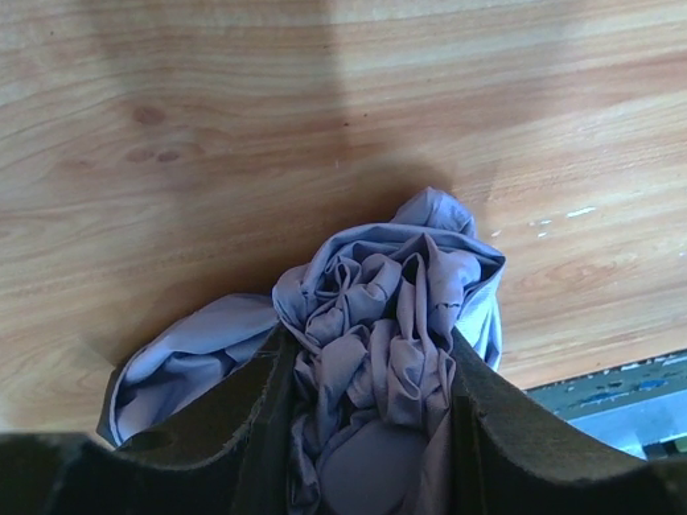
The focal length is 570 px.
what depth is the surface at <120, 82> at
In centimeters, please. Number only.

9.7

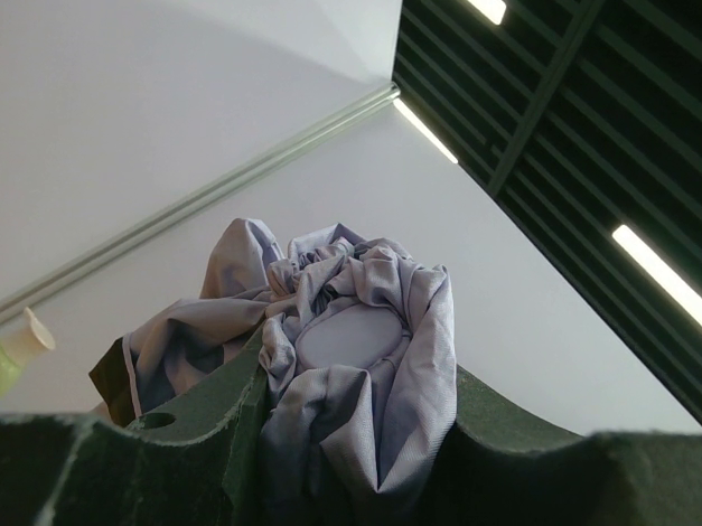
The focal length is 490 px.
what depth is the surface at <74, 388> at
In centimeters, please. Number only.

77.8

